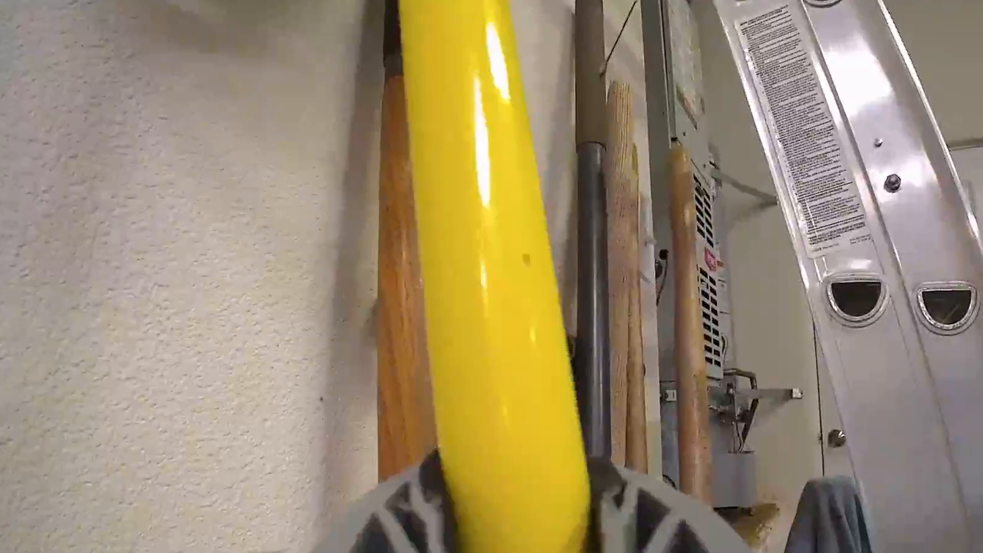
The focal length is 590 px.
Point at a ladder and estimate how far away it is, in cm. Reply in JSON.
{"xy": [913, 339], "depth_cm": 41.1}
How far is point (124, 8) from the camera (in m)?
0.237
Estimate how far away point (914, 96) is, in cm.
44.0
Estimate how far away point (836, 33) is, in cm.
46.8
